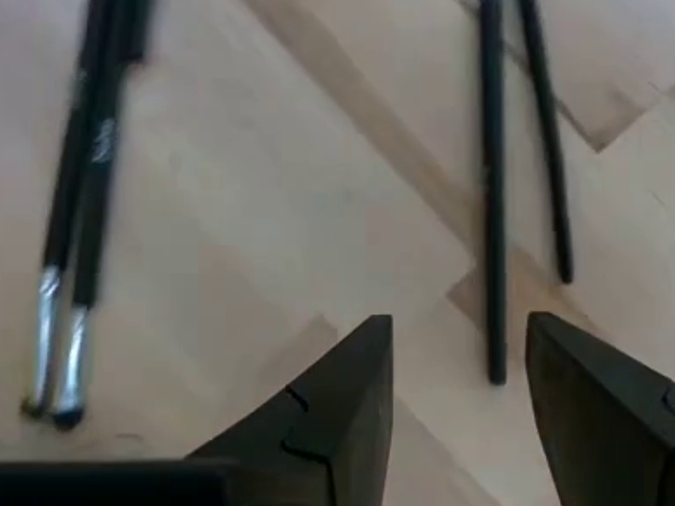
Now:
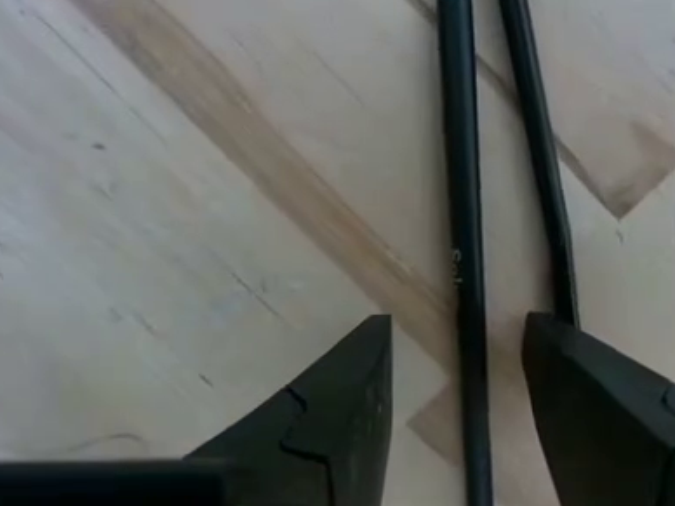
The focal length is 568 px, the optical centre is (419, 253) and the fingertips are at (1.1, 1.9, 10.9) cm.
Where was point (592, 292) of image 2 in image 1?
[578, 205]
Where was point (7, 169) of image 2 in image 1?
[185, 107]
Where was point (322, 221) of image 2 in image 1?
[395, 147]
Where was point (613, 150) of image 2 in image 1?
[592, 105]
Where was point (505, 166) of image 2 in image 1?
[520, 114]
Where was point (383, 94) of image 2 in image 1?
[439, 62]
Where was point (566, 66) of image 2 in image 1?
[562, 49]
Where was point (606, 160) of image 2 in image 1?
[588, 112]
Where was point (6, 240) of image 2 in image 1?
[179, 156]
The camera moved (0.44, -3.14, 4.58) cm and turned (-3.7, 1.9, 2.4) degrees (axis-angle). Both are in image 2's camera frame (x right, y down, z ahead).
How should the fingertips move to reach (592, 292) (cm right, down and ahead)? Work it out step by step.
Match in image 1: (578, 205)
Lens distortion: small
Corrected for the turn = (578, 205) rotated by (3.7, -1.9, -2.4) degrees = (556, 162)
Disparity in y = 162 − 292 = -130 px
Pixels from centre = 162 − 253 = -91 px
Depth = (focal length × move down − pixels from centre × move ahead) / disparity = (568 × (-3.14) − (-91) × 4.58) / (-130) = (-1783.52 − (-416.78)) / (-130) = -1366.74 / (-130) = 10.5 cm
Right of the camera = (x − centre x) × depth / focal length = (592 − 419) × 10.5 / 568 = 3.2 cm
Down from the camera = (y − centre y) × depth / focal length = (292 − 253) × 10.5 / 568 = 0.7 cm
From the fingertips = (right, down, depth) − fingertips = (3.2, 0.7, 10.5) − (1.1, 1.9, 10.9) = (2.1, -1.2, -0.4) cm
Between the fingers? maybe
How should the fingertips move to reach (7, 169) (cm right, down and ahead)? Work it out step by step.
Match in image 1: (185, 107)
Lens distortion: small
Corrected for the turn = (185, 107) rotated by (3.7, -1.9, -2.4) degrees = (151, 75)
Disparity in x = 151 − 7 = 144 px
Pixels from centre = 151 − 419 = -268 px
Depth = (focal length × move right − pixels from centre × move ahead) / disparity = (568 × 0.44 − (-268) × 4.58) / 144 = (249.92 − (-1227.44)) / 144 = 1477.36 / 144 = 10.3 cm
Right of the camera = (x − centre x) × depth / focal length = (7 − 419) × 10.3 / 568 = -7.5 cm
Down from the camera = (y − centre y) × depth / focal length = (169 − 253) × 10.3 / 568 = -1.5 cm
From the fingertips = (right, down, depth) − fingertips = (-7.5, -1.5, 10.3) − (1.1, 1.9, 10.9) = (-8.6, -3.4, -0.6) cm
Between the fingers? no
